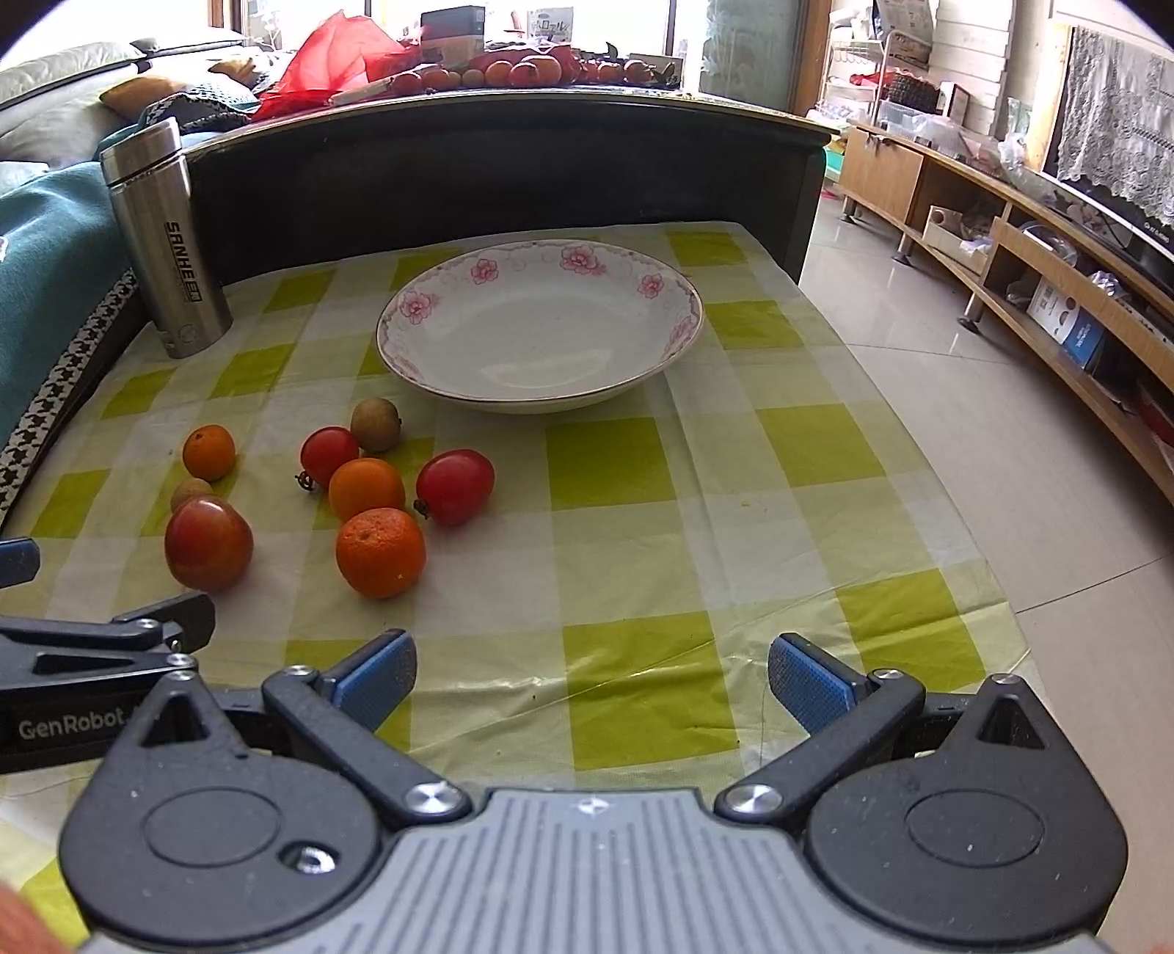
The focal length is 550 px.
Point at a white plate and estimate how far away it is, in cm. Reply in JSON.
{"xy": [544, 326], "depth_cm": 32.3}
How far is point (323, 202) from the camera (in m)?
0.369
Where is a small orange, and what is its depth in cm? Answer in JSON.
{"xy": [381, 555], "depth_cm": 19.2}
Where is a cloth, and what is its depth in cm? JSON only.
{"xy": [593, 627], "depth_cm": 20.1}
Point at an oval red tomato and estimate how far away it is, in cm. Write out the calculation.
Position in the image: (454, 485)
Edge pixels: (436, 521), (471, 450)
Size in the image = √((471 - 436)² + (521 - 450)²) = 79 px
Real size ≈ 3.4 cm
Depth = focal length × real size / size in the image = 550 × 3.4 / 79 = 23.7 cm
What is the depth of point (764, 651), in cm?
19.1
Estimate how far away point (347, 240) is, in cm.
40.2
